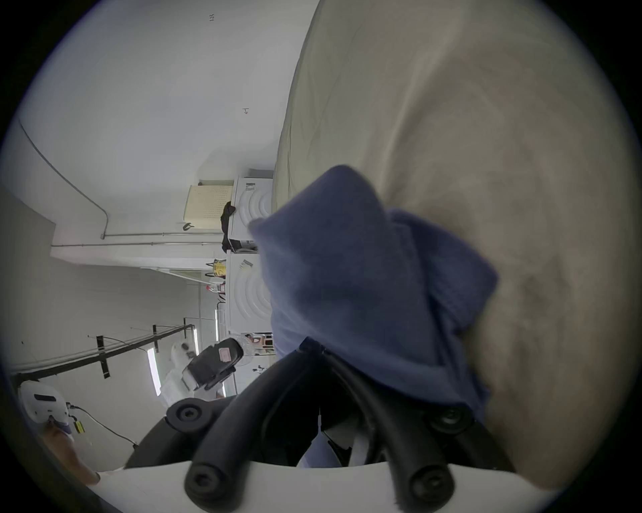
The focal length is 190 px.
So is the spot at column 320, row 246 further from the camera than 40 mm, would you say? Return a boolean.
True
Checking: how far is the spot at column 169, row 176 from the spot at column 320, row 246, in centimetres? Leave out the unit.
210.8
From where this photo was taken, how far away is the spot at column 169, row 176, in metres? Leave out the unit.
1.353
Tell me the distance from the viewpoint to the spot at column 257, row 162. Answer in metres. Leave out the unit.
1.437
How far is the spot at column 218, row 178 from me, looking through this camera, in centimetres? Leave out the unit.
156.4
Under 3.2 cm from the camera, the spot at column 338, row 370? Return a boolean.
False
